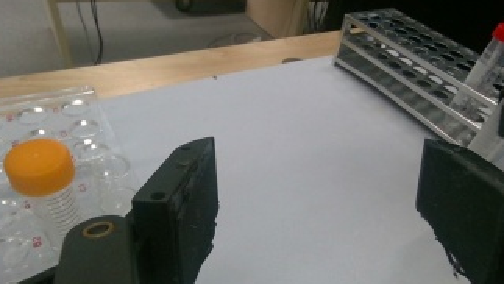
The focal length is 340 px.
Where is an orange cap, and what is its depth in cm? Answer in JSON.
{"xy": [39, 167], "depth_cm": 12.1}
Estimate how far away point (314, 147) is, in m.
0.347
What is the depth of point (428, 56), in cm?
39.0
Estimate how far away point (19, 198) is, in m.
0.168
